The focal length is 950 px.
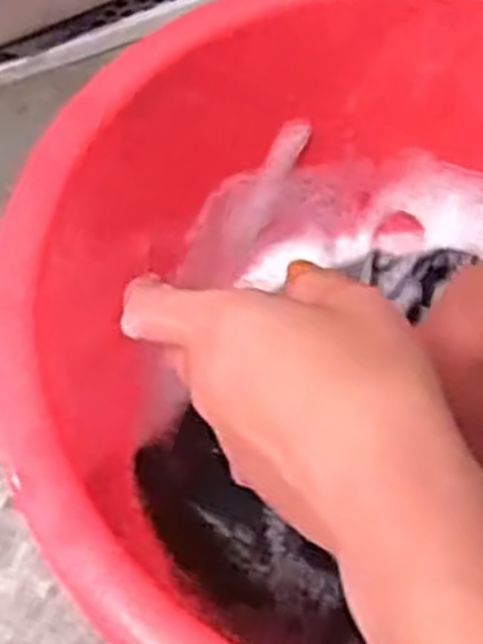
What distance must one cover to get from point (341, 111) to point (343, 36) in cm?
5.3

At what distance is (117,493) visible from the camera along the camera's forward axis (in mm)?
518

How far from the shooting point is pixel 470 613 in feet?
0.721

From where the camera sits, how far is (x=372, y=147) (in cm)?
54.0

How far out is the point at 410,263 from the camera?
0.567 m

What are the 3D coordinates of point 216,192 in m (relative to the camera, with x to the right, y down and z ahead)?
(-0.014, -0.073, 0.530)

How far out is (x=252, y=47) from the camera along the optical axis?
465mm

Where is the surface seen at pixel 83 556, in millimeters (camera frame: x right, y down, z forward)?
(-53, 76, 338)

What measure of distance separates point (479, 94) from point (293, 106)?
0.327ft

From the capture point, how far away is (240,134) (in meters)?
0.509

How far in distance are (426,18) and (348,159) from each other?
0.111m

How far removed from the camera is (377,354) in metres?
0.275

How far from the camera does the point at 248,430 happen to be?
0.949 ft

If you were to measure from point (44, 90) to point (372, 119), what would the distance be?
379 mm

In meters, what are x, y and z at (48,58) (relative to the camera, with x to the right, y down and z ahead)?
(-0.165, -0.225, 0.789)

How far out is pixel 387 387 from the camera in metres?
0.261
